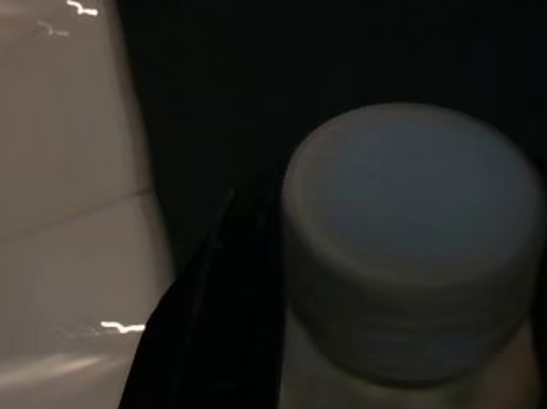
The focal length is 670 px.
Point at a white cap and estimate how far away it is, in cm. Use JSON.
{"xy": [416, 211], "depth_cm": 7.7}
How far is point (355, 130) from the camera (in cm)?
8.9
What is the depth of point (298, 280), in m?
0.08
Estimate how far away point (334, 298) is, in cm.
7.3
